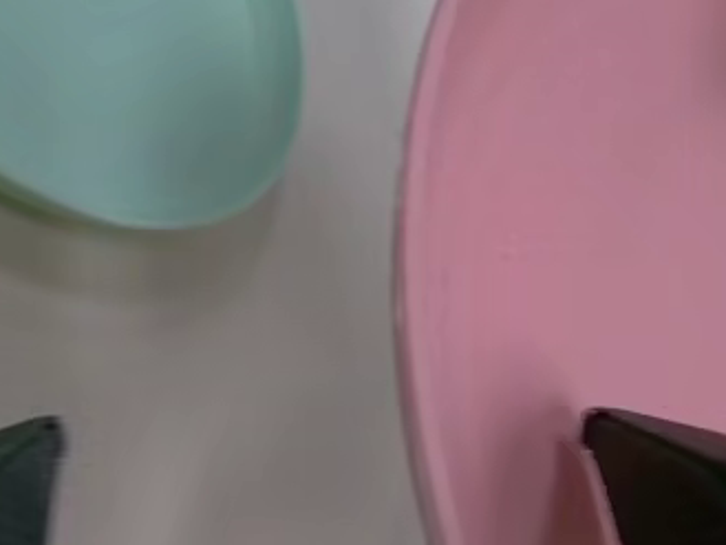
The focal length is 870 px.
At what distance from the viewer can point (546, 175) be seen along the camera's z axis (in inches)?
5.06

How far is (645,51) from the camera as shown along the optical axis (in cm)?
14.6

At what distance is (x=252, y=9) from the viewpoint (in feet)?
0.992

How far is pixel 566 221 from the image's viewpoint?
12.9 centimetres

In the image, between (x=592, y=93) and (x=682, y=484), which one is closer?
(x=682, y=484)

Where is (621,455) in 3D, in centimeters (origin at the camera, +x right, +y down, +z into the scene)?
(2.8, 2.0, 9.7)

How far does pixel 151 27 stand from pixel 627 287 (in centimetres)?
18.2

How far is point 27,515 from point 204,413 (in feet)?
0.515

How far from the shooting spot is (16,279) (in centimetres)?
19.8

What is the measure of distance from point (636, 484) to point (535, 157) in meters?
0.051

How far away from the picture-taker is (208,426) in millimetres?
238

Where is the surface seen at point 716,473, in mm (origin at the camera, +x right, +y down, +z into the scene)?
(32, 19, 83)

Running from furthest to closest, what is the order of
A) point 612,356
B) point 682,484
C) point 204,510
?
point 204,510, point 612,356, point 682,484

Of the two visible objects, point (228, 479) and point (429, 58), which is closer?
point (429, 58)

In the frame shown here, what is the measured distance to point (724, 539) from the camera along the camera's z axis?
7.9 centimetres

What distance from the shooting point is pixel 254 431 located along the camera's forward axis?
0.253 m

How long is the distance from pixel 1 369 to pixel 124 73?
100mm

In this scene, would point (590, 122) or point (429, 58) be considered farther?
point (590, 122)

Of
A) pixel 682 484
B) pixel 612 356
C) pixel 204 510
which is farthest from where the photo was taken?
pixel 204 510

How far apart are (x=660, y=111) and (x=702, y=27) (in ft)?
0.060

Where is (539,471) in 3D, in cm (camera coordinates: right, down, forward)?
(2.2, 2.5, 11.0)

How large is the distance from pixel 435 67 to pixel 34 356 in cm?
13.5

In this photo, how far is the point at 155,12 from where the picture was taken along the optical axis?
0.268m
